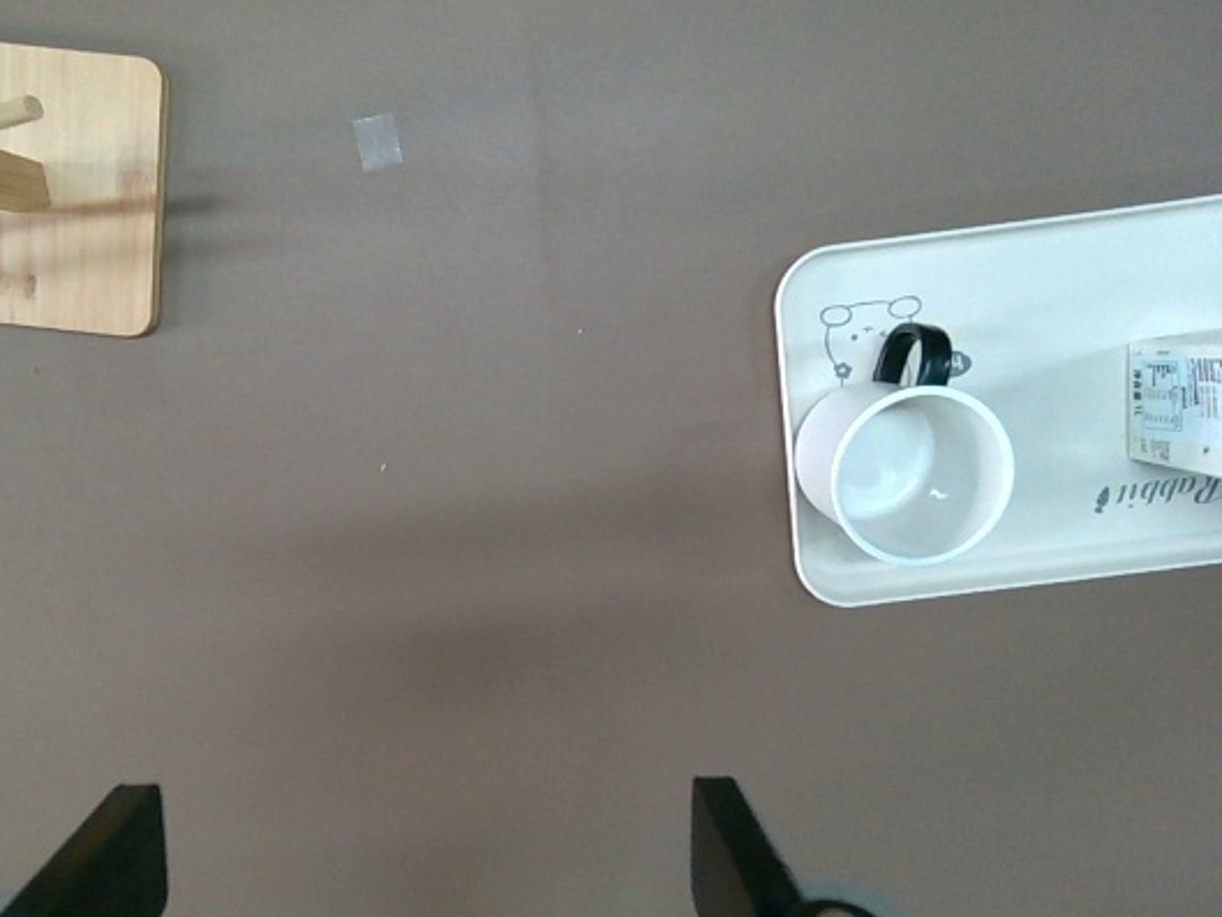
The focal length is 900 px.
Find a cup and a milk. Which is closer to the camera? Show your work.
Cup: at (904, 479), depth ≈ 54.5 cm
Milk: at (1181, 403), depth ≈ 49.4 cm
Depths: 49.4 < 54.5
Closer: milk
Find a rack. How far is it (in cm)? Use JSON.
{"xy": [26, 183], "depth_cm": 49.2}
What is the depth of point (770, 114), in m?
0.510
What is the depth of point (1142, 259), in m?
0.521
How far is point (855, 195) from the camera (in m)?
0.517
